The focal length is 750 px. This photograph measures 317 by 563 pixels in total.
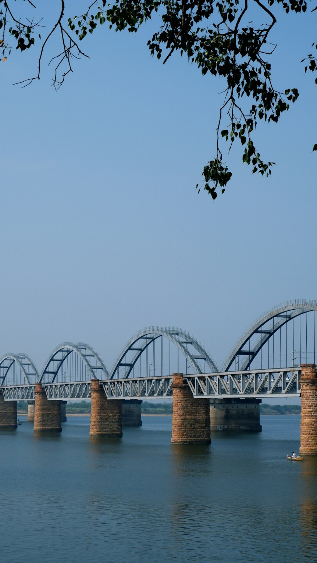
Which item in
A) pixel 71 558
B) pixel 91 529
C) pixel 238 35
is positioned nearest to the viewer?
pixel 238 35

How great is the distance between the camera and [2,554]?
2899cm

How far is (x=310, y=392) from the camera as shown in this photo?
6707 cm

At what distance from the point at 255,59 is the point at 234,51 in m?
0.42

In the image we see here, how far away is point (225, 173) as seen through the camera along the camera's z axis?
13.9m

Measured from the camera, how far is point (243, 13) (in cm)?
1318

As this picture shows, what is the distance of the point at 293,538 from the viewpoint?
108ft

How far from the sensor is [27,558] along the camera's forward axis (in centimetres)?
2850

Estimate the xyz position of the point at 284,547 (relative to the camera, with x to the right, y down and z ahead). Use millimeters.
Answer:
(5254, 11044, 30998)

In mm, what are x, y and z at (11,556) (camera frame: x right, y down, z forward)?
(-5664, 10578, 28711)

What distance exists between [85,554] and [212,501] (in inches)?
642

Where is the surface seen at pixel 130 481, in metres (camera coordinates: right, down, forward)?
(-2.05, 14.76, 55.04)

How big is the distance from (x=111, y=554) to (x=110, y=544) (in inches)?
79.7

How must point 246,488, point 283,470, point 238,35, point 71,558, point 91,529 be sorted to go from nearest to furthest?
point 238,35
point 71,558
point 91,529
point 246,488
point 283,470

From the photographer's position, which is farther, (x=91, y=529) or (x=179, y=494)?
(x=179, y=494)

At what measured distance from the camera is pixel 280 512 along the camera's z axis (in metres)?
40.1

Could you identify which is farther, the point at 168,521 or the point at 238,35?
the point at 168,521

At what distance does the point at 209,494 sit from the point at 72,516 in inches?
449

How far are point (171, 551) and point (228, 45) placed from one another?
22216 millimetres

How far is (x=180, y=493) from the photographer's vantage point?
48040 mm

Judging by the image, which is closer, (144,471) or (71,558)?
(71,558)

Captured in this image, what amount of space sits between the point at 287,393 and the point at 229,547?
4592 centimetres

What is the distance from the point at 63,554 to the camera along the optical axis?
29.4 meters
